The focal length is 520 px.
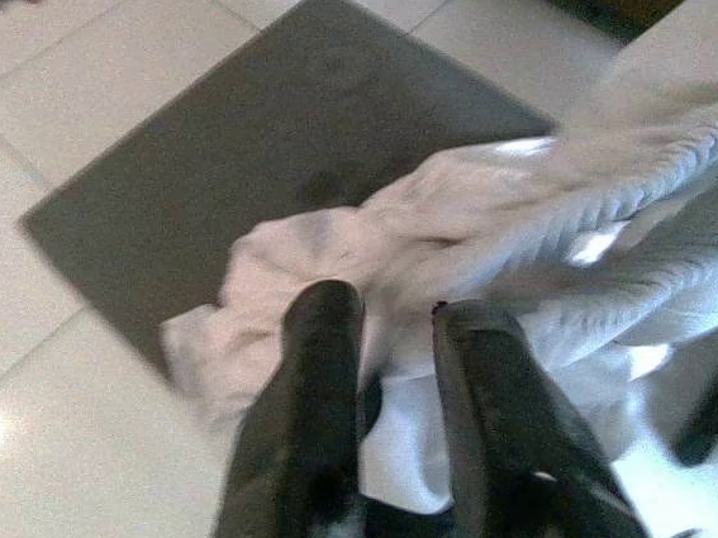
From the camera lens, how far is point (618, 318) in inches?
4.25

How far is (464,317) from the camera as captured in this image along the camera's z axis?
0.085 metres

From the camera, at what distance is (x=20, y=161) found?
1.019 m

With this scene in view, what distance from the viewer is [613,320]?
108 mm

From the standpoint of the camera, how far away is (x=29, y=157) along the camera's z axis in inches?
40.27

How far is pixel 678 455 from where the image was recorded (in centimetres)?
83.6

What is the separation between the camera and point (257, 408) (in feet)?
0.247

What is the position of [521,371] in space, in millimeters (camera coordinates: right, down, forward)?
(22, 14, 72)

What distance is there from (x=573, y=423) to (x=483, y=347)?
0.052ft

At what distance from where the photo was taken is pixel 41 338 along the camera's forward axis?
34.89 inches

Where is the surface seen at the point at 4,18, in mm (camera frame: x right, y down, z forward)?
(-831, -588, 1177)

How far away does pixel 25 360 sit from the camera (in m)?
0.872

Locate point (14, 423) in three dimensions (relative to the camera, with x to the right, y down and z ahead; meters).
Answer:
(-0.565, 0.253, 0.835)
